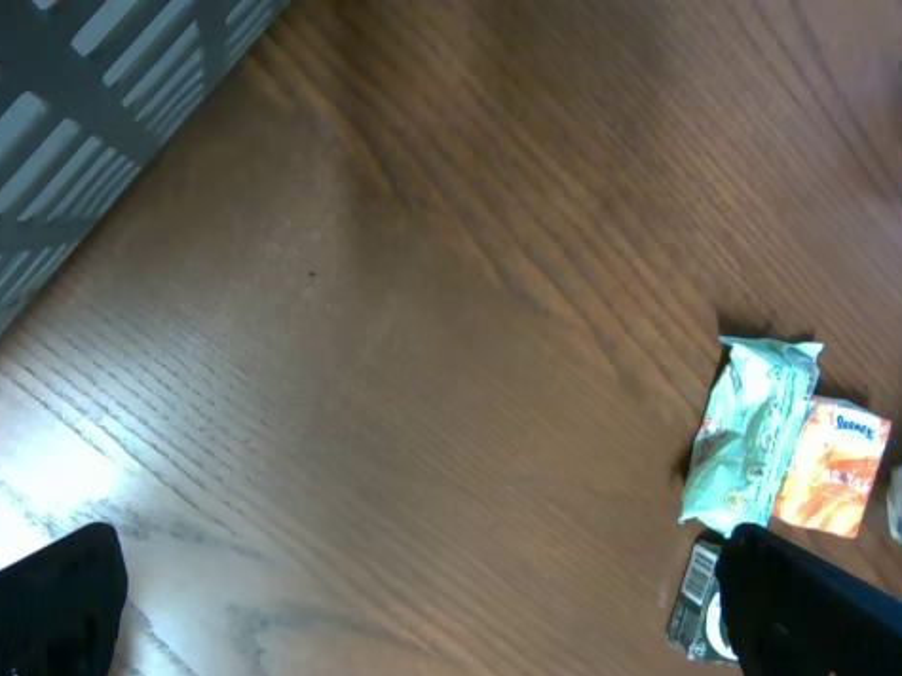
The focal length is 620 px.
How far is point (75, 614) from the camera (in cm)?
8.5
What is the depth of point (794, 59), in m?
0.344
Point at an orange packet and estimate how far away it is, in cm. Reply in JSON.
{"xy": [844, 435], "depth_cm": 34.8}
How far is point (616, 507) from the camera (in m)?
0.352
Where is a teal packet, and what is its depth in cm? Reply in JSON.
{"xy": [756, 414], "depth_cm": 33.1}
